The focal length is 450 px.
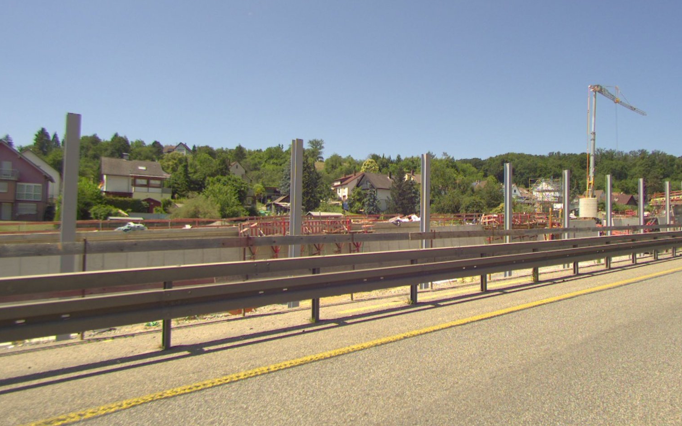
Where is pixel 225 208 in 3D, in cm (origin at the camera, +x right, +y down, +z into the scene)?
(-1708, -61, 6809)

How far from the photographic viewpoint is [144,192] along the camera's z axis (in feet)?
269

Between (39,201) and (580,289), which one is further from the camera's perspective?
(39,201)

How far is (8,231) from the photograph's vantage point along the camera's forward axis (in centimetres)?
2694

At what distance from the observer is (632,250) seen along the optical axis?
486 inches

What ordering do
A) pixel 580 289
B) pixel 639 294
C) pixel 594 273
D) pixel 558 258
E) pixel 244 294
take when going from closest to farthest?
1. pixel 639 294
2. pixel 580 289
3. pixel 558 258
4. pixel 594 273
5. pixel 244 294

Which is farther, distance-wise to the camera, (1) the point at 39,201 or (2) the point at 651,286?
(1) the point at 39,201

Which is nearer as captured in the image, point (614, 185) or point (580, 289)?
point (580, 289)

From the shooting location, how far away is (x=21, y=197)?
64834 mm

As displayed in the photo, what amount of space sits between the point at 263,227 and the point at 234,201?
39.5 metres

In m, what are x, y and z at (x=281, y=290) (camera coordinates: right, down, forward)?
(-4.52, 5.74, 34.79)

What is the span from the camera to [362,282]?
38688mm

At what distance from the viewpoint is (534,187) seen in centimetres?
7616

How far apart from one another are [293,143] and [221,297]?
74.2 ft

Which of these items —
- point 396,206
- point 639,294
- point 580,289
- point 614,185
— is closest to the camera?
point 639,294

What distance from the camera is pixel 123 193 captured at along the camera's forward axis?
80422 millimetres

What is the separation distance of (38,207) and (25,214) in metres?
1.72

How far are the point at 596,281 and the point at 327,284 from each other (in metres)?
28.7

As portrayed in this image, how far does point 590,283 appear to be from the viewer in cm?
930

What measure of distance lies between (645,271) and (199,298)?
1058 inches

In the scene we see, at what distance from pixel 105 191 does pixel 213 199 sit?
72.6 feet

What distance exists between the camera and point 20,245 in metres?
5.26

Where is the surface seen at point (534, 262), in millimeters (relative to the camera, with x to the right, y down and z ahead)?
(4095, 1018, 9227)
